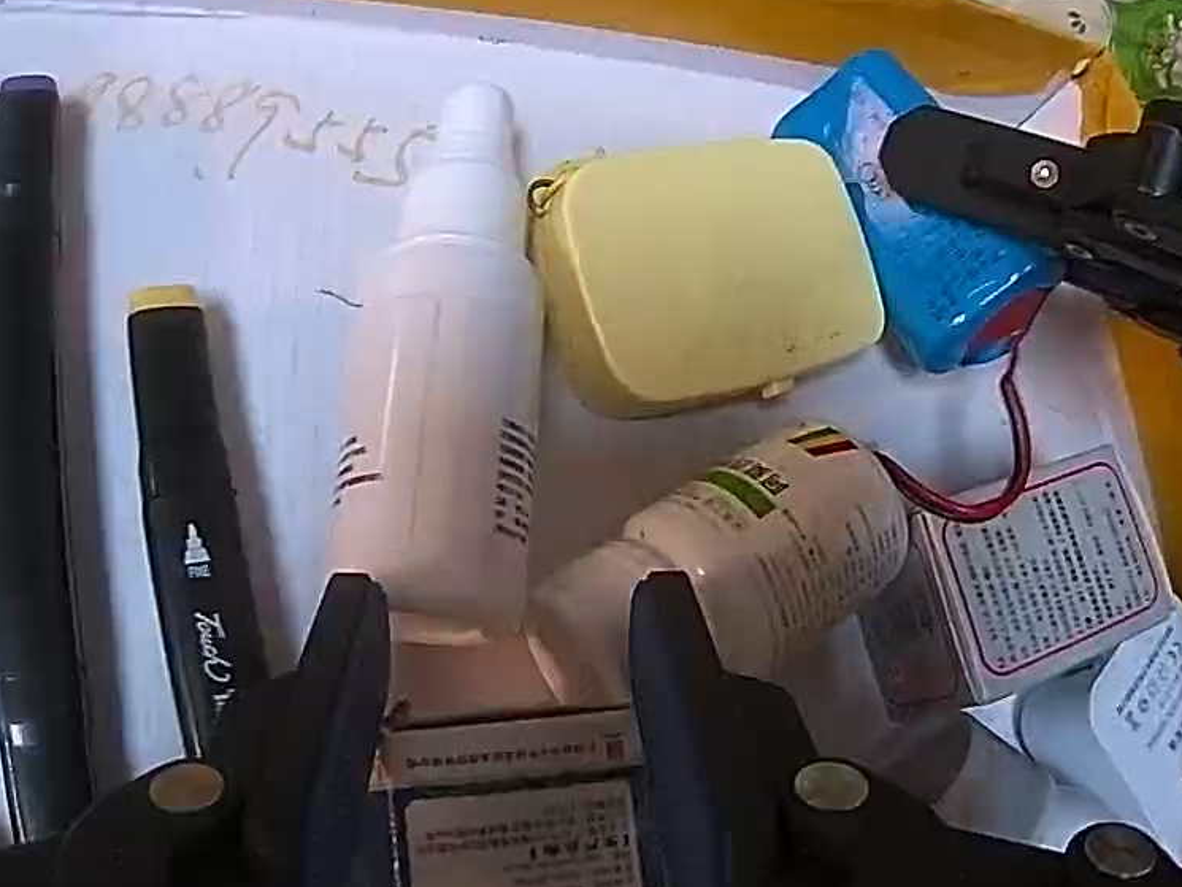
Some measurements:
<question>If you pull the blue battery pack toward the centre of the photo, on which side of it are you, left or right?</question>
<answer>left</answer>
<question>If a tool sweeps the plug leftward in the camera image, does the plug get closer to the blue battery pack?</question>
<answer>yes</answer>
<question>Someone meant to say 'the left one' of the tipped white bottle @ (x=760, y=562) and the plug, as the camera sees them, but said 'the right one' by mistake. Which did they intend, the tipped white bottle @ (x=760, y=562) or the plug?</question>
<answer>the tipped white bottle</answer>
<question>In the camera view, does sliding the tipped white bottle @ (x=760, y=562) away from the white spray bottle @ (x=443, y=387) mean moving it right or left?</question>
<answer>right</answer>
